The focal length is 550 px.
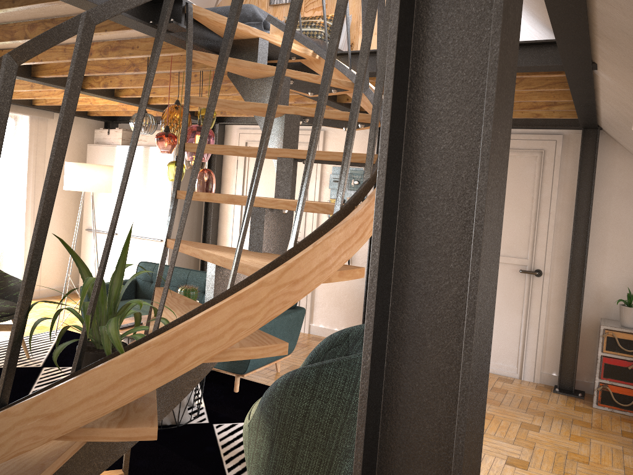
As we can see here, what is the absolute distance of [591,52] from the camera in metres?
2.64

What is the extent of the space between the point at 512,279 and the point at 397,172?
15.9ft

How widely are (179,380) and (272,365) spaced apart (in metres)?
3.02

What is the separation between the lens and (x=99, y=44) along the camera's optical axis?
3613mm

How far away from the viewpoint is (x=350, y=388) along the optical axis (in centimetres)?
237

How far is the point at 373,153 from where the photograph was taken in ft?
7.12

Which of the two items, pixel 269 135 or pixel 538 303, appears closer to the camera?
pixel 269 135

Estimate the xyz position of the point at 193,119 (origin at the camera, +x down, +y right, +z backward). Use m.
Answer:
(-1.11, -1.43, -6.40)

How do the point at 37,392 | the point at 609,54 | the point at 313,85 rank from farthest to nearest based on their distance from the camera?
the point at 313,85, the point at 609,54, the point at 37,392

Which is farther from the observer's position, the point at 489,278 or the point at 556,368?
the point at 556,368

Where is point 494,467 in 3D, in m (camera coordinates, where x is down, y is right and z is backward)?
(1.56, 1.10, -3.38)

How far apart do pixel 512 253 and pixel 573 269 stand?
0.55 metres

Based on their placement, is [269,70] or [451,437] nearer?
[451,437]

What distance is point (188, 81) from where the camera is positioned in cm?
263

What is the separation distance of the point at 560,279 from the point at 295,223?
396 centimetres

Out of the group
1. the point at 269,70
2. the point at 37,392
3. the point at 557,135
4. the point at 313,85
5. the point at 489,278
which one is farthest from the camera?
the point at 557,135

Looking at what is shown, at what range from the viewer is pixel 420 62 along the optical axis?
729 mm

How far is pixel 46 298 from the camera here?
6.96 meters

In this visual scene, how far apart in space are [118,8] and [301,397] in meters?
1.71

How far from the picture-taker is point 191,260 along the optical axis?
6.85 metres

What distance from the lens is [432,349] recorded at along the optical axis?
2.36 feet

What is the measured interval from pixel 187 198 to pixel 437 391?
43.5 inches

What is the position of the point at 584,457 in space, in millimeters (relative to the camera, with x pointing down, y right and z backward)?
(1606, 1766, -3610)
